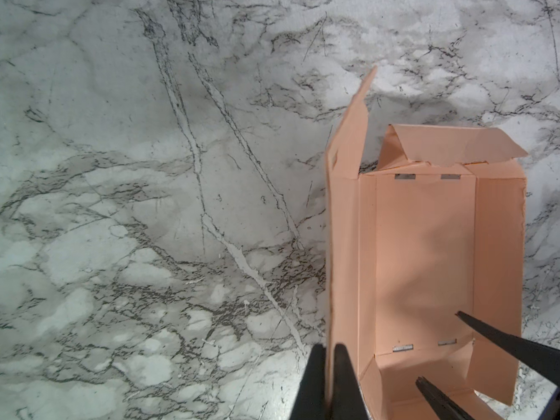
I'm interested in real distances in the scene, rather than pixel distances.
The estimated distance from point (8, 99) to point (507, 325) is 39.9 cm.
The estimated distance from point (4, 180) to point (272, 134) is 18.4 cm.
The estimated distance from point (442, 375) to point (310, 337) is 12.1 cm.
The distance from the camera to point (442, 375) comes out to 23.1 cm.
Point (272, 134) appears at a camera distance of 23.1 cm.
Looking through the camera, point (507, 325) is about 20.2 cm away.
